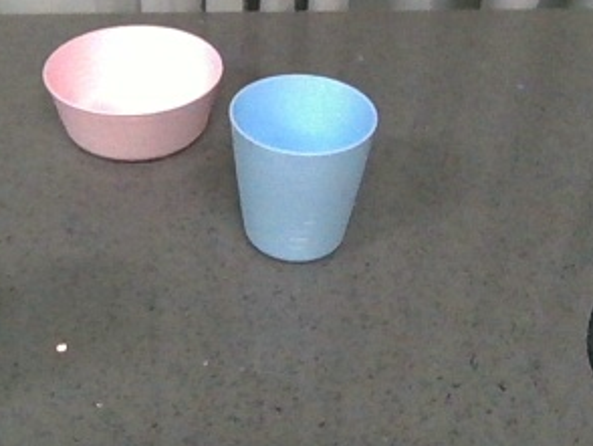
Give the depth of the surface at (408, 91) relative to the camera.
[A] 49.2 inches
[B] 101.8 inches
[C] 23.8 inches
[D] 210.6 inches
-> [C] 23.8 inches
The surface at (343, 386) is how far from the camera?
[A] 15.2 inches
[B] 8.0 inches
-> [A] 15.2 inches
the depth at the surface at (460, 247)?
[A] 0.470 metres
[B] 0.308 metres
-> [A] 0.470 metres
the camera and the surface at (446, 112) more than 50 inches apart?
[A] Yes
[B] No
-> [B] No
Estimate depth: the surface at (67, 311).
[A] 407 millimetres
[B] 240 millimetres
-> [A] 407 millimetres
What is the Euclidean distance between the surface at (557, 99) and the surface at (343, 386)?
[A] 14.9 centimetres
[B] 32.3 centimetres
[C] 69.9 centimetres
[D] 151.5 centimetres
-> [B] 32.3 centimetres
